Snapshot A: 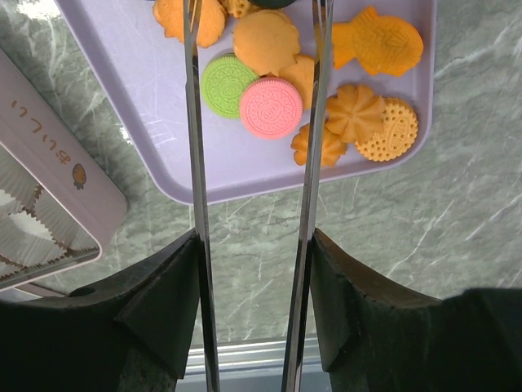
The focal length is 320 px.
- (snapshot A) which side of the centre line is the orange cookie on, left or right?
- right
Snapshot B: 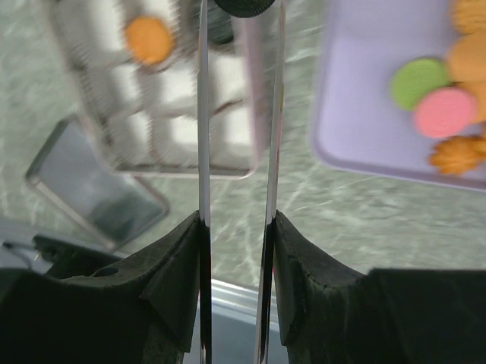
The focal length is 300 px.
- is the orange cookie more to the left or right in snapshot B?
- left
